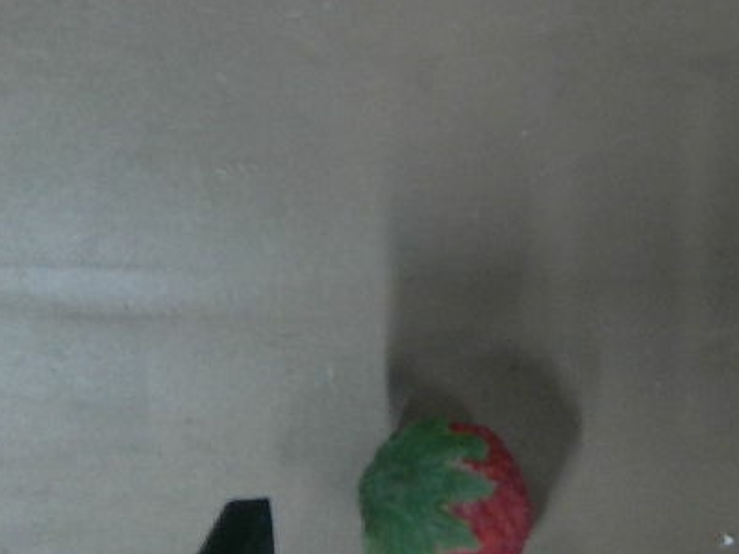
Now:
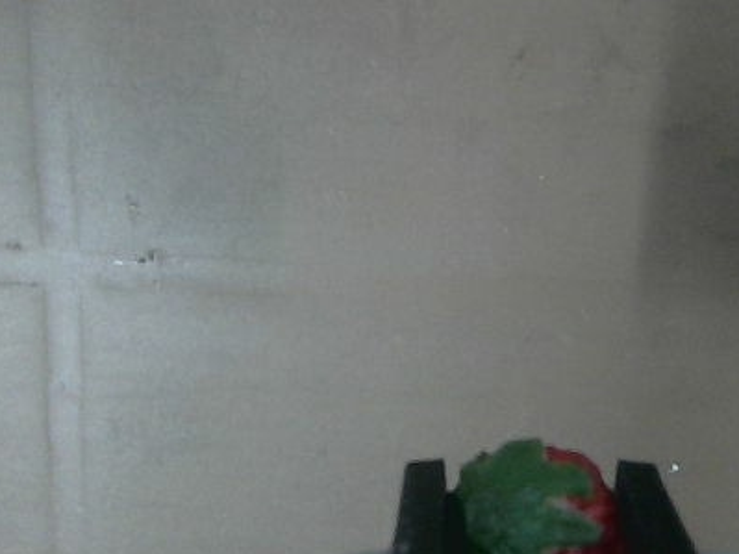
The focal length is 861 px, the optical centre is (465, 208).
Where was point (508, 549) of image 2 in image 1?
moved
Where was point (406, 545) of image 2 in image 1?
on the gripper
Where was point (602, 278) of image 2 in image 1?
[615, 277]
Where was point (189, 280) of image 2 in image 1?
[31, 299]
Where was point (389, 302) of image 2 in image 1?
[316, 322]
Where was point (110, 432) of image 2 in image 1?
out of view
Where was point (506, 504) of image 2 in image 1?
moved
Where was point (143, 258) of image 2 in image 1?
out of view
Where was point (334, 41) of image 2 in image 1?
out of view
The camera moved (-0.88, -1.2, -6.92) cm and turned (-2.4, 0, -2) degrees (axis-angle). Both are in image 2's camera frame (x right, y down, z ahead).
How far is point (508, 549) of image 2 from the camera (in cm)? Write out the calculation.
Match in image 1: it moved, so can't triangulate
Depth by eye ≈ 13.1 cm
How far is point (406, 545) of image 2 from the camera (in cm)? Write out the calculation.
Match in image 1: it moves with the camera, so can't triangulate
Depth by eye ≈ 12.7 cm
